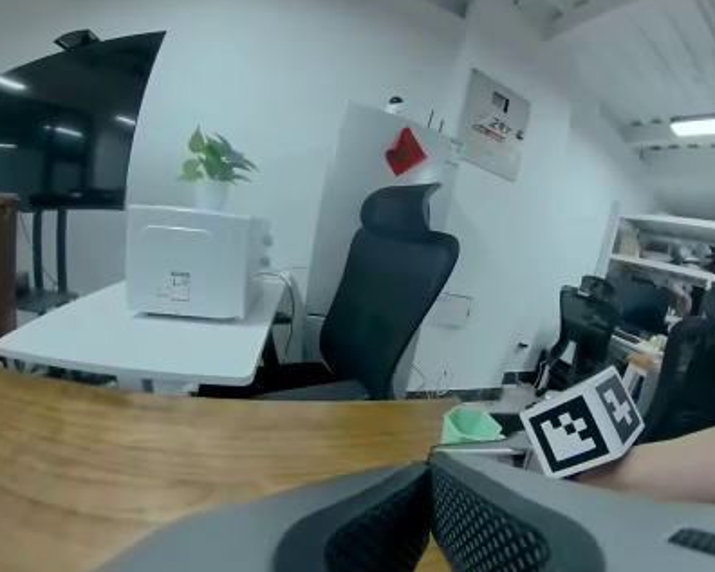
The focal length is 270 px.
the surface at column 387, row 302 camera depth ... 79 cm
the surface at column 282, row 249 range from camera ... 167 cm
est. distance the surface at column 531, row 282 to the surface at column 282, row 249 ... 177 cm
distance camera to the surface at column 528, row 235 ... 171 cm
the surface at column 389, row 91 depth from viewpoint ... 159 cm
